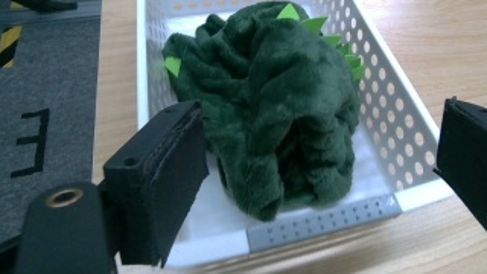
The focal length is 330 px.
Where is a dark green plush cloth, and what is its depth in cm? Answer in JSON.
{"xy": [268, 76], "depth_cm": 21.3}
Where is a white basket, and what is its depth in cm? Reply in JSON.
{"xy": [396, 181], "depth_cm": 24.6}
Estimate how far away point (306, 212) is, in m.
0.24
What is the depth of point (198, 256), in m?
0.15
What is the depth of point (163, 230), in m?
0.07
